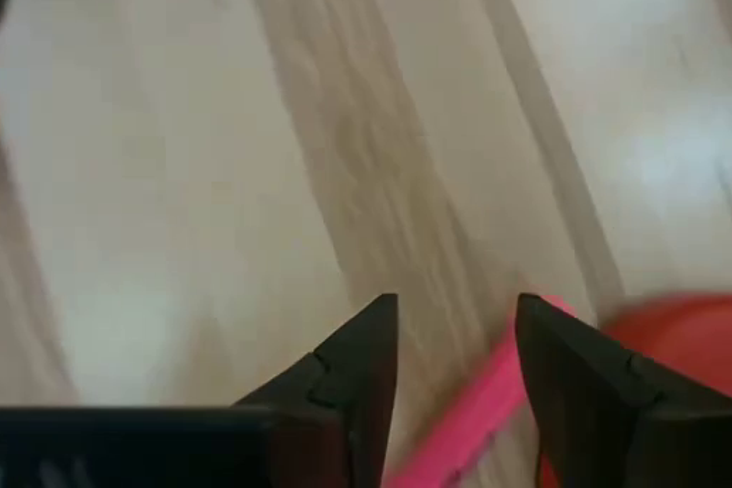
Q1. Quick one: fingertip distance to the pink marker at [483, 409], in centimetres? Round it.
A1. My estimate: 7 cm.

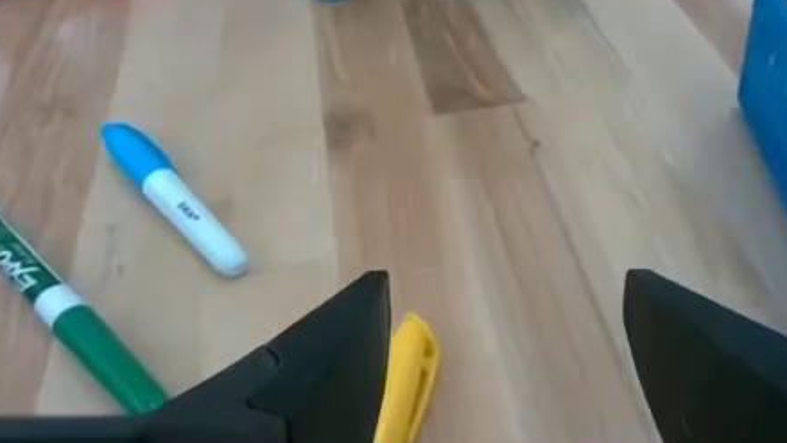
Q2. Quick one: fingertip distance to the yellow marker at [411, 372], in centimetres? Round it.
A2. My estimate: 6 cm.

